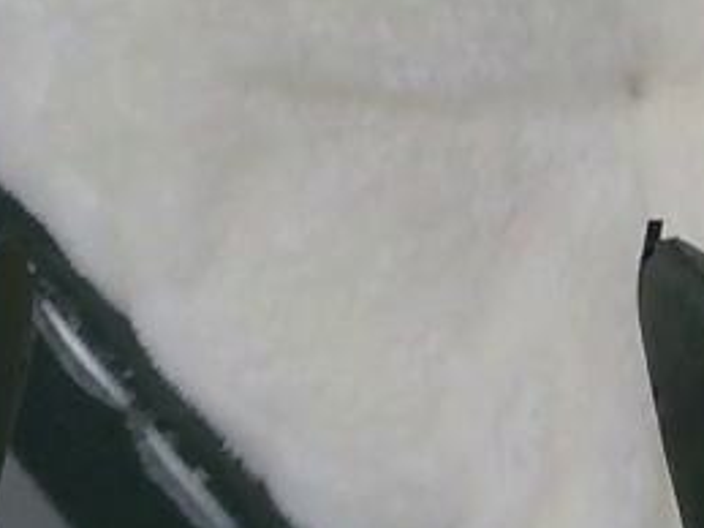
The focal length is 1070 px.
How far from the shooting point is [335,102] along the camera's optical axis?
296mm

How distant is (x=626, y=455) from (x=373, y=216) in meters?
0.089

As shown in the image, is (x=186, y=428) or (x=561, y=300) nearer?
(x=561, y=300)

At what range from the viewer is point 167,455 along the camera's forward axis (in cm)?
42.1

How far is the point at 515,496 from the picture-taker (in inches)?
10.95

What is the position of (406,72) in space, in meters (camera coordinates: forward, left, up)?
(0.296, -0.015, 0.054)

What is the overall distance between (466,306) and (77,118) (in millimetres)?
122

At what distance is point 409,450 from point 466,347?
0.031 metres

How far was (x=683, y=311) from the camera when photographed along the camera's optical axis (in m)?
0.130

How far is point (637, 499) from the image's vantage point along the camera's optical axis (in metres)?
0.266

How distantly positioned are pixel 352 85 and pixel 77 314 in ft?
0.610

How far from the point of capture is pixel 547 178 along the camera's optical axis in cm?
29.8

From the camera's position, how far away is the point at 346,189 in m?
0.294

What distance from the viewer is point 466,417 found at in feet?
0.921

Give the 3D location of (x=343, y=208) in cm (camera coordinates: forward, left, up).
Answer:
(29.4, 0.2, 1.6)

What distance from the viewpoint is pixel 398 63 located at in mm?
295

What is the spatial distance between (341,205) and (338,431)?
6.0 centimetres

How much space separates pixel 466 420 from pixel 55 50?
157 mm

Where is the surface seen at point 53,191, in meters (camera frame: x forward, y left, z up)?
(0.315, 0.088, 0.022)
